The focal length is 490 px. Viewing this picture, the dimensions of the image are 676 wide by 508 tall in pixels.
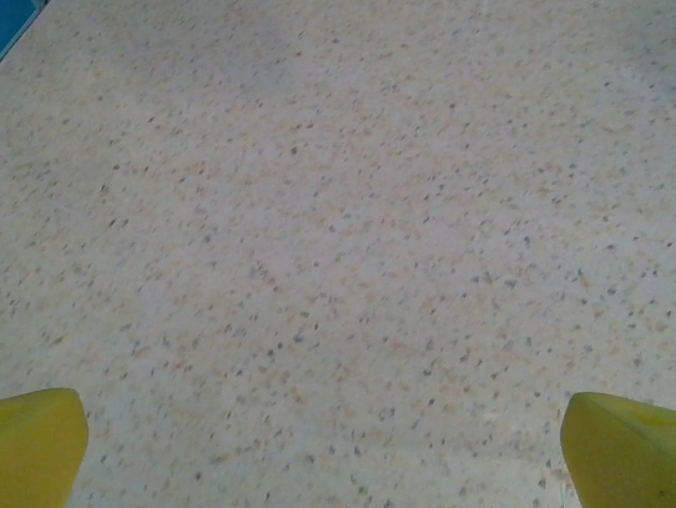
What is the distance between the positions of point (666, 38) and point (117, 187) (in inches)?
13.64

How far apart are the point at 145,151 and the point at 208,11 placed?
0.151 metres

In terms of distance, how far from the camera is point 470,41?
31.6 cm

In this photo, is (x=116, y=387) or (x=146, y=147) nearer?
(x=116, y=387)

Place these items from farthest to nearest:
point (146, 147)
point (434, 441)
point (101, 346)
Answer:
point (146, 147) > point (101, 346) > point (434, 441)

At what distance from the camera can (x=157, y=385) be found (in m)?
0.195

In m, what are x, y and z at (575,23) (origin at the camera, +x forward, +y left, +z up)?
(0.324, -0.158, 0.154)

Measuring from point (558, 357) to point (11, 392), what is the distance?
0.729 feet

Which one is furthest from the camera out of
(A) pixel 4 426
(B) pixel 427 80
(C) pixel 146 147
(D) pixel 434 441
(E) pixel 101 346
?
(B) pixel 427 80

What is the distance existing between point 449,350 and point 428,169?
0.100 meters

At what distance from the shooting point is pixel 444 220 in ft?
0.772

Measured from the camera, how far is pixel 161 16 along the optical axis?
35.6cm

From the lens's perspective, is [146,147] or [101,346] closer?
[101,346]

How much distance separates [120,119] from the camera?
290 millimetres

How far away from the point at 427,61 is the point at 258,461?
25.1 cm

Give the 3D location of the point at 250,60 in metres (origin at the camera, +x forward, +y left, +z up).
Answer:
(0.318, 0.059, 0.129)

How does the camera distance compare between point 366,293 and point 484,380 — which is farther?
point 366,293

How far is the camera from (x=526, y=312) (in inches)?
8.14

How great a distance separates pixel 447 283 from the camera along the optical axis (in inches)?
8.49

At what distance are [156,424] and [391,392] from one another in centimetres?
9.2

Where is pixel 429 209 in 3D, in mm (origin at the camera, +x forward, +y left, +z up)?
(239, -45, 22)

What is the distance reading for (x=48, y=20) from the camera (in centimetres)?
36.3

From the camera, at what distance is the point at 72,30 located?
1.157 ft
